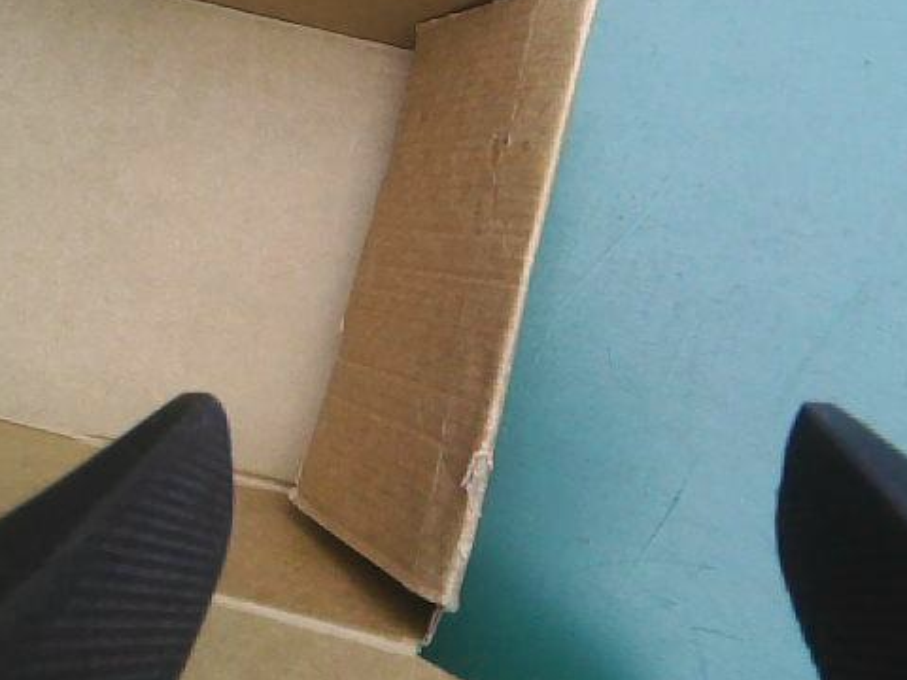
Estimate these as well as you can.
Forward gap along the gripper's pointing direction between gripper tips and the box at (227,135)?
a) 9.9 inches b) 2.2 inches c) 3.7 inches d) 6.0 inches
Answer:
a) 9.9 inches
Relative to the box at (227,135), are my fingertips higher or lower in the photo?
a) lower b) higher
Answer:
a) lower
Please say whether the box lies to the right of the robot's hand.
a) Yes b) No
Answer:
b) No
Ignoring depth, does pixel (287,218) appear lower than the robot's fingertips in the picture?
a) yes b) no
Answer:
b) no
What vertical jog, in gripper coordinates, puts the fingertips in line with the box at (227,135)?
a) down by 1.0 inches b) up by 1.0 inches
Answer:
a) down by 1.0 inches
